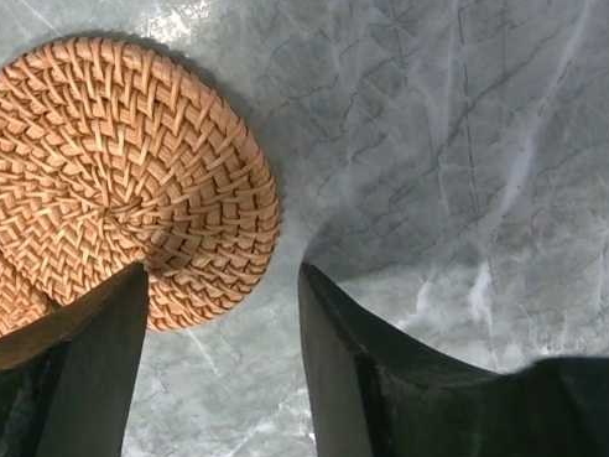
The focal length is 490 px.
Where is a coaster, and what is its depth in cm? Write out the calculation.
Pixel: (104, 160)
Opposite edges: (4, 68), (237, 301)
Span in pixels = sqrt((237 - 4)^2 + (301 - 68)^2) = 330 px
Physical span: about 9.5 cm
Depth = focal length * physical span / span in pixels = 490 * 9.5 / 330 = 14.1 cm
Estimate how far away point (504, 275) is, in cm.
13.6
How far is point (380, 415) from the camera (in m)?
0.061
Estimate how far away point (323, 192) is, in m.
0.134
